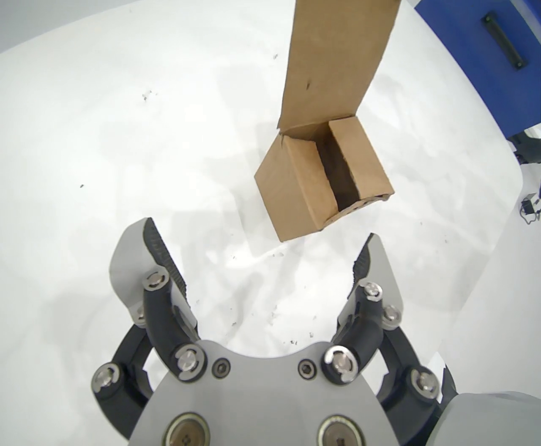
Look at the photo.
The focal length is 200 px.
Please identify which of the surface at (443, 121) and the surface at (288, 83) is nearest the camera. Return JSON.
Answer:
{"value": "surface at (288, 83)"}
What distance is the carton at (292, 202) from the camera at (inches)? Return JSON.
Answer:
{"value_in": 6.9}
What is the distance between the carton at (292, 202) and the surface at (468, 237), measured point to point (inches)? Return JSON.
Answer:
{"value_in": 13.3}
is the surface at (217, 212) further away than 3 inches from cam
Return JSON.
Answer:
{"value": true}
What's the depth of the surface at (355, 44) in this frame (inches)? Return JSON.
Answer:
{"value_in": 4.6}
